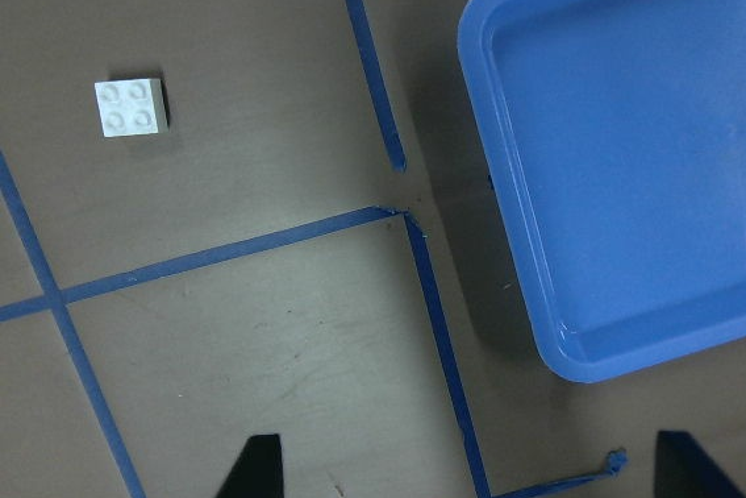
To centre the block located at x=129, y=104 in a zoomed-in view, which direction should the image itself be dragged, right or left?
Right
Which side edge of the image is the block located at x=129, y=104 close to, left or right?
Left
